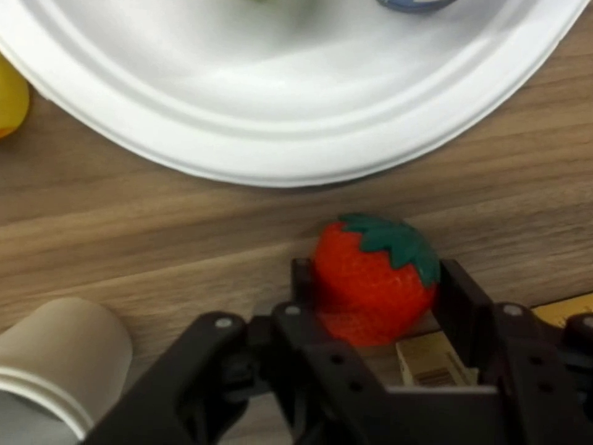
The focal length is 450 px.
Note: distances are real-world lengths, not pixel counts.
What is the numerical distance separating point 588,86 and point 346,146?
0.323 feet

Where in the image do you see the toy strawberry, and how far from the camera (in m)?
(373, 288), 0.144 m

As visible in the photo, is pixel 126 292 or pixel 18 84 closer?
pixel 18 84

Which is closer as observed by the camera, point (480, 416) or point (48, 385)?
point (480, 416)

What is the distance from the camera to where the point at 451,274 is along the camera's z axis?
5.99 inches

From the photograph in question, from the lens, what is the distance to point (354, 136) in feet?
0.50

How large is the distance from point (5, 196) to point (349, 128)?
131mm

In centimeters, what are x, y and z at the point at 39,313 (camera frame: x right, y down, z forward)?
(-9.8, 3.5, 17.1)

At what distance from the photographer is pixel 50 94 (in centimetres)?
14.4

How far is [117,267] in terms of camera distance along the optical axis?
18.1 cm

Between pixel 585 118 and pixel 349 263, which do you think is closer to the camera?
pixel 349 263

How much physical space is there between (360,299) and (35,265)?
0.13 metres

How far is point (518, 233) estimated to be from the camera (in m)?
0.19

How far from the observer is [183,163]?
151 mm

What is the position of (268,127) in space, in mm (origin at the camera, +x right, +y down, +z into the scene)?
(-10, -32, 154)

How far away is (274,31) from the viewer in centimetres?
15.7

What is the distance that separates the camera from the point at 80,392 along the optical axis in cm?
13.5

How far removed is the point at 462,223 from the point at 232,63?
0.356 ft
